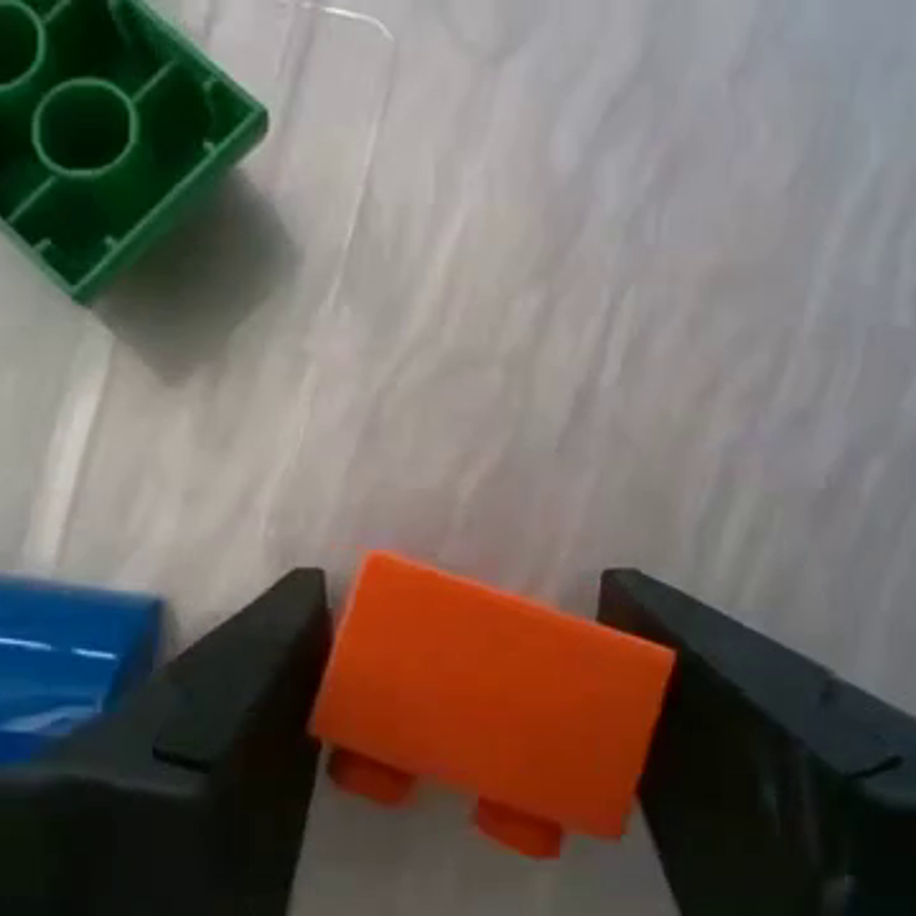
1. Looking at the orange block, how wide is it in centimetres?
1.9 cm
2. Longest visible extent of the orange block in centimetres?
3.0 cm
